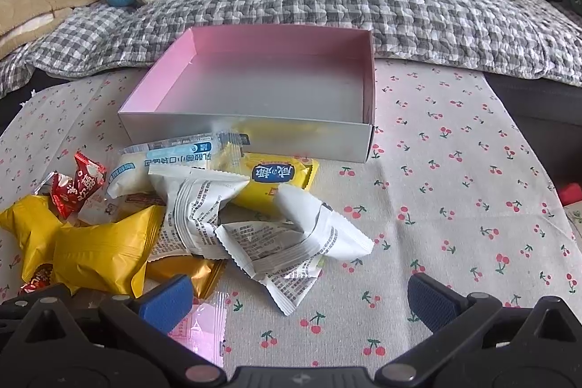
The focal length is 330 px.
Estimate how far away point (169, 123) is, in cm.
30.0
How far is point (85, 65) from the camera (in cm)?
46.5
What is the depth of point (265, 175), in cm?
26.3
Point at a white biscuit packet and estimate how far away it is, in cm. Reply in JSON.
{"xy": [279, 255], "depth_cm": 20.3}
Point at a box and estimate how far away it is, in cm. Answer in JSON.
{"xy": [294, 88], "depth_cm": 37.8}
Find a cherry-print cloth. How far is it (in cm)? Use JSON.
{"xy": [453, 196], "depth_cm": 27.5}
